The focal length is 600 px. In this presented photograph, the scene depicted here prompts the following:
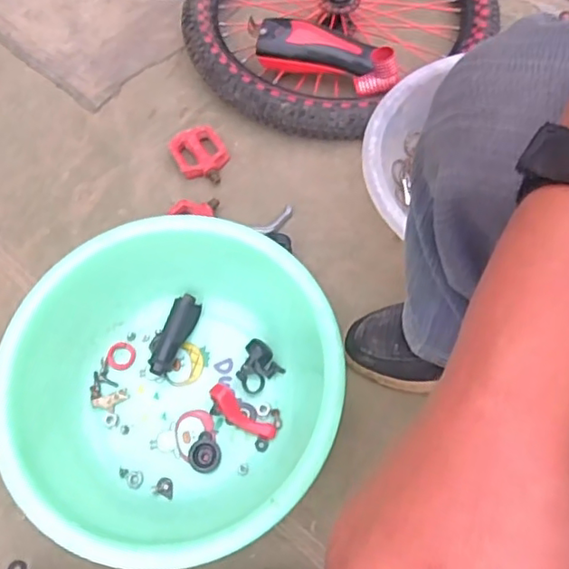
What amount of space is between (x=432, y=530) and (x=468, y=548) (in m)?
0.010

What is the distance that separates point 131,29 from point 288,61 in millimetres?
333

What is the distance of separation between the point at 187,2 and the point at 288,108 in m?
0.278

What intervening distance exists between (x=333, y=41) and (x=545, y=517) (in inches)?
32.55

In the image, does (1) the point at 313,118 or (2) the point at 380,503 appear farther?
(1) the point at 313,118

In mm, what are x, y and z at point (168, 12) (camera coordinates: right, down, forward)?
(-204, -478, 1020)

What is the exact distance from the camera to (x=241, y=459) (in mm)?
684

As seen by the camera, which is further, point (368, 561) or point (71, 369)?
point (71, 369)

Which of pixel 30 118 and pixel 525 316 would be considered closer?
pixel 525 316

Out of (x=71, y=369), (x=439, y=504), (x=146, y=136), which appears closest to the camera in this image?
(x=439, y=504)

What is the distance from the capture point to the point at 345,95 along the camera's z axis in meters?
0.860

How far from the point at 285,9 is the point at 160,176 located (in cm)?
36.9

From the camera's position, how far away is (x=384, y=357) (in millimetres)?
696

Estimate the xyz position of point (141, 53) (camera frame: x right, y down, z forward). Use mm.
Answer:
(-242, -391, 986)

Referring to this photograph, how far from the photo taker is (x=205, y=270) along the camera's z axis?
72.8 cm

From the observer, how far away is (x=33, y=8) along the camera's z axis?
3.394 ft

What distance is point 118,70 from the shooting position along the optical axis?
97.1 cm

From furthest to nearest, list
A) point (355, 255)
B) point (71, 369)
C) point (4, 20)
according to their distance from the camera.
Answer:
point (4, 20), point (355, 255), point (71, 369)

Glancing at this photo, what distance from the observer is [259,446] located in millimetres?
691

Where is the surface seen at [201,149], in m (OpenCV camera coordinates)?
(-0.120, -0.195, 0.851)

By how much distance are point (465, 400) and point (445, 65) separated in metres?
0.708

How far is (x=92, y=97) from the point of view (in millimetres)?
938

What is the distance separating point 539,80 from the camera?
0.877ft
